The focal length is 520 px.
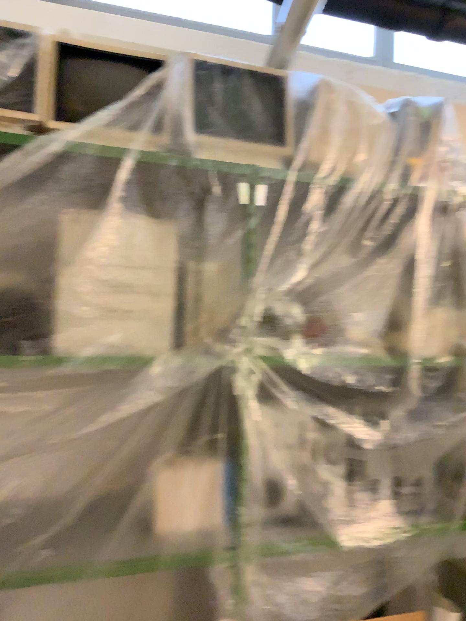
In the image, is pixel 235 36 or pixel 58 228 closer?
pixel 58 228

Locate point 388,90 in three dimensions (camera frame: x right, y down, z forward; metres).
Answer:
(0.76, -1.04, 2.51)

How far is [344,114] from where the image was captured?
2.04m

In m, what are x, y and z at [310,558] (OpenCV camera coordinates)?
(0.27, 0.88, 1.80)

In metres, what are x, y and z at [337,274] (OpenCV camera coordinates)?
(0.38, -0.11, 1.86)

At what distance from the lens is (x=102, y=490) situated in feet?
5.22

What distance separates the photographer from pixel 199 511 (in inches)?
74.9

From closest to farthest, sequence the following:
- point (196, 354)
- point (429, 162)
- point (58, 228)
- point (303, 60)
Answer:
point (58, 228), point (196, 354), point (429, 162), point (303, 60)

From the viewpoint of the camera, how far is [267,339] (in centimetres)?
184

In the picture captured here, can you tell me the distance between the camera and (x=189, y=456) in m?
2.00

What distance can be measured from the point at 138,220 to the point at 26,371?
0.57 meters

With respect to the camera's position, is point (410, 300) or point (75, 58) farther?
point (410, 300)

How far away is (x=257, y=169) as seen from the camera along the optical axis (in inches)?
70.4

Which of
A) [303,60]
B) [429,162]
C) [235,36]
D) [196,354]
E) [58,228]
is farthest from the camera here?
[303,60]

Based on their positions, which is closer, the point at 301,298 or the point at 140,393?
the point at 140,393

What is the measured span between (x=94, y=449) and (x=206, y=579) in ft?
1.82

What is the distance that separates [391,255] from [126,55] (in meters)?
1.21

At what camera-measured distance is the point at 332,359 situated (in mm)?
1859

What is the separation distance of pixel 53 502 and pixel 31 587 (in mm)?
247

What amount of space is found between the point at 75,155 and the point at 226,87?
612 millimetres

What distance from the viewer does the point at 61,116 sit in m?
1.66

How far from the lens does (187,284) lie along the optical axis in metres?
1.75

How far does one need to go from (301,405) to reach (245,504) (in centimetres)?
42
